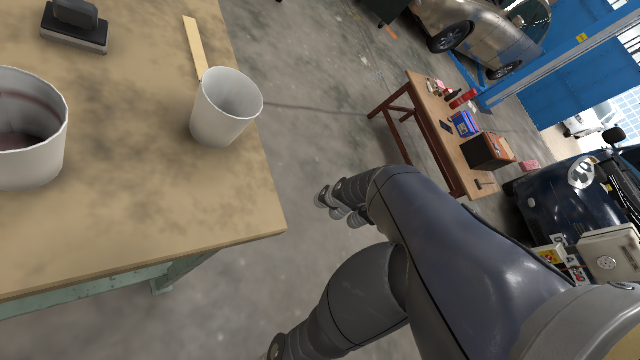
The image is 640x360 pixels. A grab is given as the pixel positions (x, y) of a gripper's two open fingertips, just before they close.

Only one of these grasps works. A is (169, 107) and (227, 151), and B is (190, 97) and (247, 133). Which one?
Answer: B

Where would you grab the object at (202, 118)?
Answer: [[188, 103], [249, 133]]

